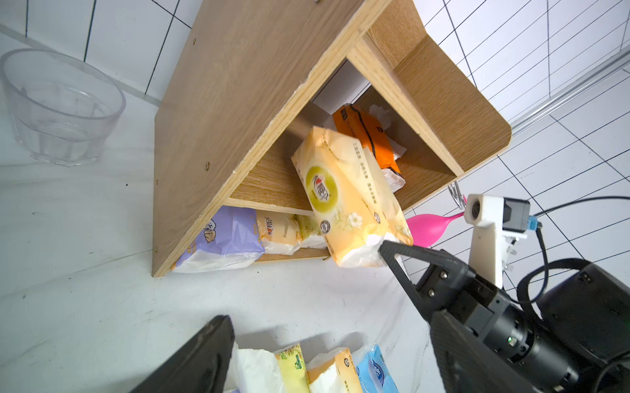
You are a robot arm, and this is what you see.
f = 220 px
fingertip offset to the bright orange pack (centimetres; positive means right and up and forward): (5, 2, 32)
